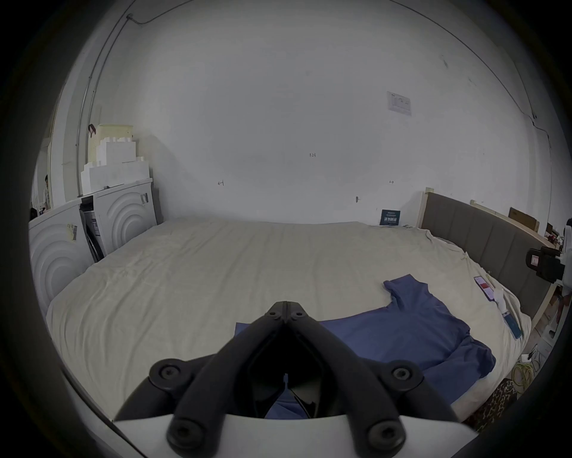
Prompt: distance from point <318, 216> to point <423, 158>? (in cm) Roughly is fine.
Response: It's about 100cm.

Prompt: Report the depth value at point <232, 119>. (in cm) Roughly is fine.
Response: It's roughly 97cm from the lens.

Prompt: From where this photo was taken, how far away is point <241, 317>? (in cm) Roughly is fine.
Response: I'd estimate 39cm.

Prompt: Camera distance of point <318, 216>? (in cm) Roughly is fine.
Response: Maybe 119cm.

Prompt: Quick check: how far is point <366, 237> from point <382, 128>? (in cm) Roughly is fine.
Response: That's roughly 80cm.

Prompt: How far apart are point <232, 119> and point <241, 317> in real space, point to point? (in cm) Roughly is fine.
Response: roughly 118cm

